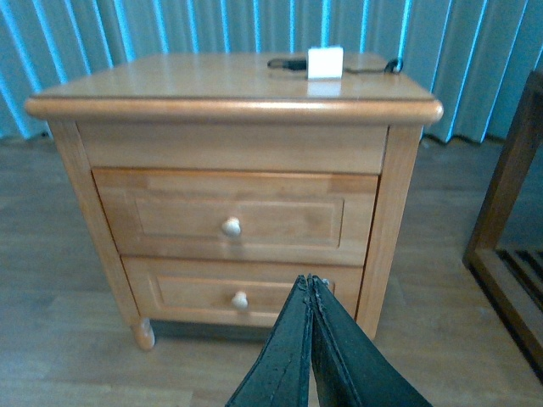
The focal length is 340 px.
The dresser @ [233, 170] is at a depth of 42.3 centimetres.
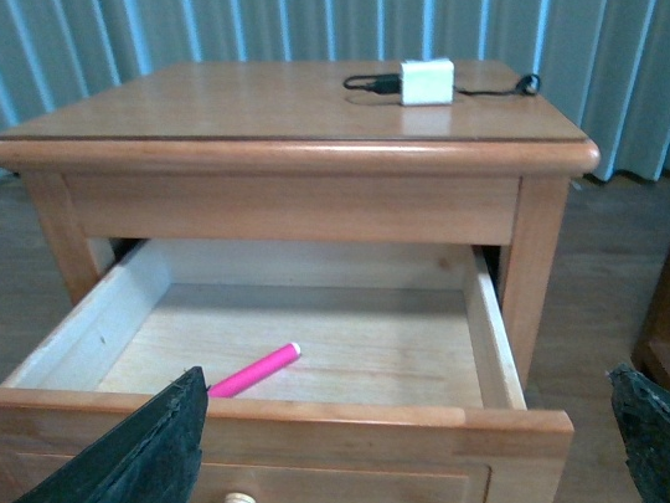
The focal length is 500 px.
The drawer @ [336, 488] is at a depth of 27.5 centimetres.
